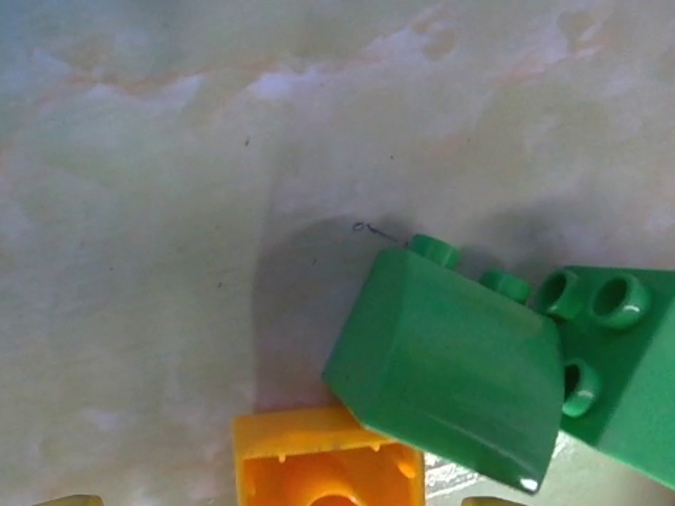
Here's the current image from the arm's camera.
If you cropped inward from the left edge of this photo, which would be cut off first, the green brick at x=442, y=364 or the orange lego at x=333, y=492?
the orange lego
If the image were wrongly displayed as its mirror image, which way would one look from the green brick at x=442, y=364 to find the orange lego at x=333, y=492, right or left?
right
If fog creeps into the image from the top edge, which of the green brick at x=442, y=364 or the orange lego at x=333, y=492 is swallowed first?
the green brick
